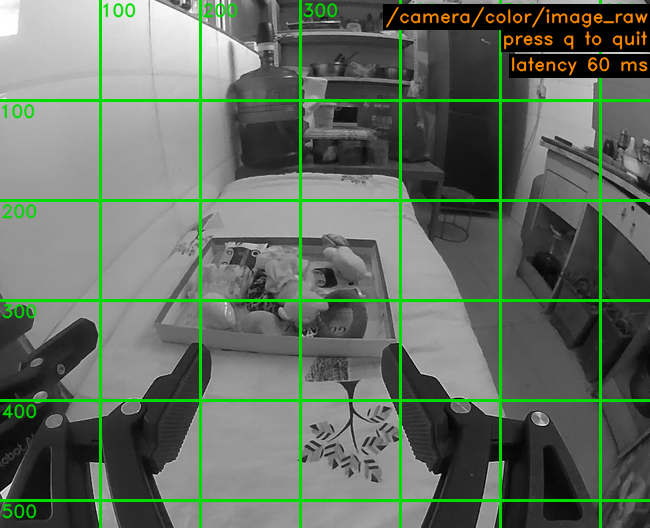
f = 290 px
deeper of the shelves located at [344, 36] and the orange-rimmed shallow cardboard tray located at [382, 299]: The shelves
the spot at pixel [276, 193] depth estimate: 77.8 centimeters
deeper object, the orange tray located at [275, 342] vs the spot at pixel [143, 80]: The spot at pixel [143, 80]
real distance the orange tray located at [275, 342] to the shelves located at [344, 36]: 212.1 centimeters
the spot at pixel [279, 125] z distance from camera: 101.6 centimeters
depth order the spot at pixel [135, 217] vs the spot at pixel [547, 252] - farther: The spot at pixel [547, 252]
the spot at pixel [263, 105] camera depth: 95.1 centimeters
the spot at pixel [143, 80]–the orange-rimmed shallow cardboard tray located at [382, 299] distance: 58.1 centimeters
